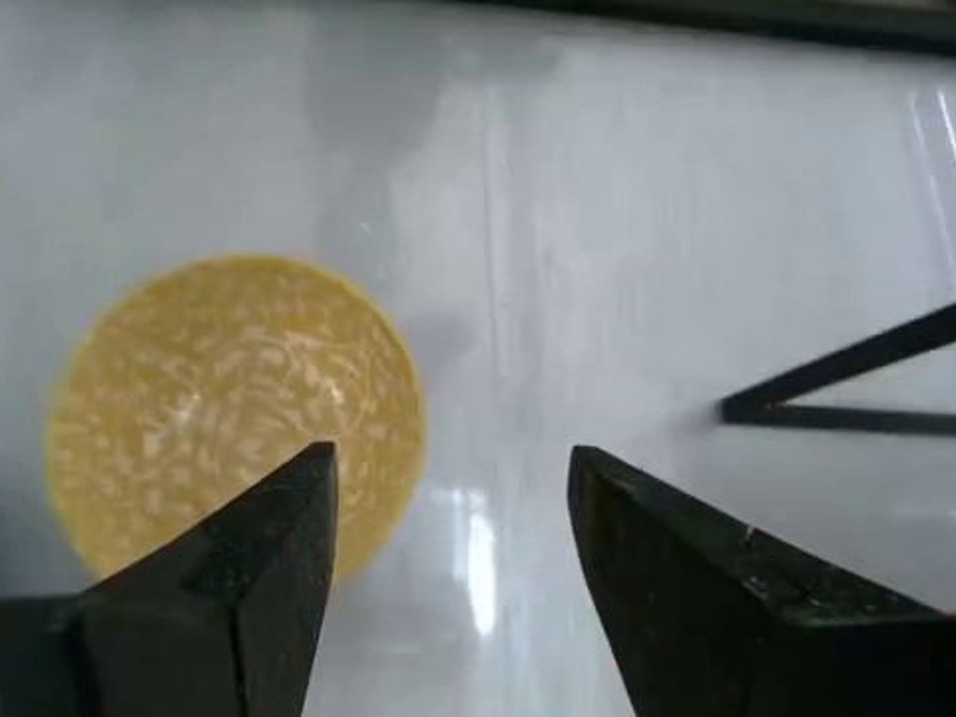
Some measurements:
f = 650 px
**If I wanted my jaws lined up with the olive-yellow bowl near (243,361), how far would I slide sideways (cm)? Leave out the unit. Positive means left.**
6.6

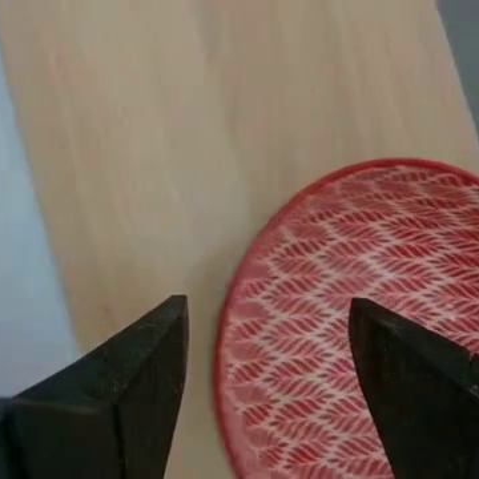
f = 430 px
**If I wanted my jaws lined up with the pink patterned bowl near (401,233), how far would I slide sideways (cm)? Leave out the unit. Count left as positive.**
-6.0

